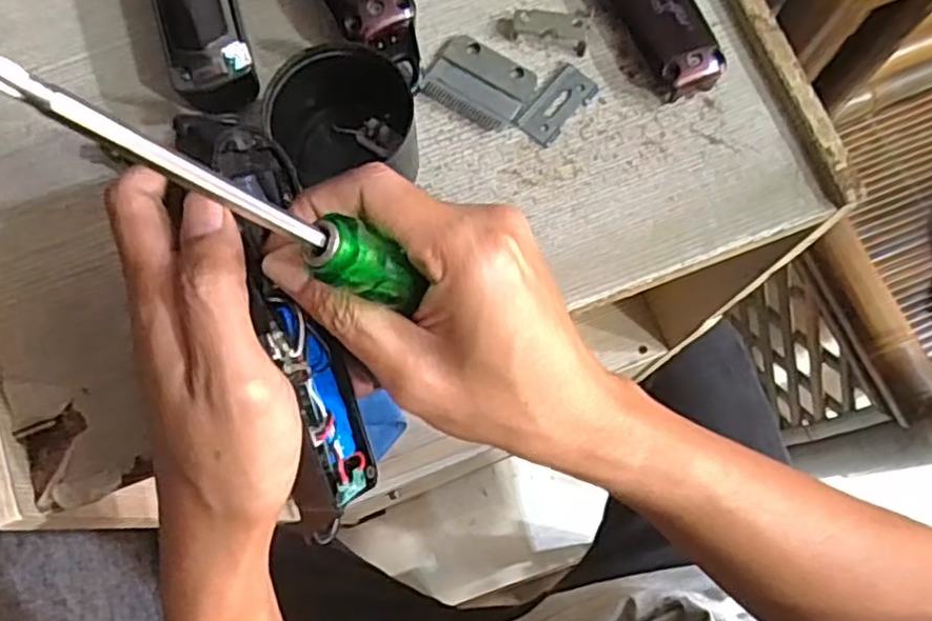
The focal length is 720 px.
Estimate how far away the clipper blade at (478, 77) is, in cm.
33.9
